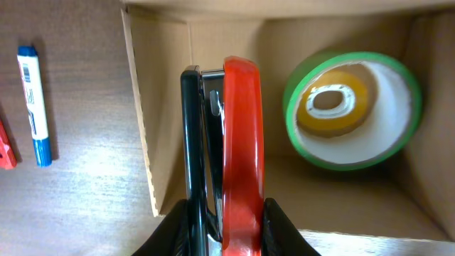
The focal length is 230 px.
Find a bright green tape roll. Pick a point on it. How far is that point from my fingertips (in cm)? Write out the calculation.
Where the fingertips would meet: pixel (225, 210), depth ≈ 9.5 cm
Bright green tape roll: pixel (324, 60), depth ≈ 16.1 cm
Ahead = object depth − fingertip depth = 16.1 − 9.5 = 6.6 cm
Right of the fingertips ≈ 6.9 cm
Down from the fingertips ≈ -8.1 cm
Distance = √(ahead² + right² + down²) = √(6.6² + 6.9² + (-8.1)²) = 12.5 cm
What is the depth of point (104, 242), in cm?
33.0
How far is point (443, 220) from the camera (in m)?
0.14
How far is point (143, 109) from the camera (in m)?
0.13
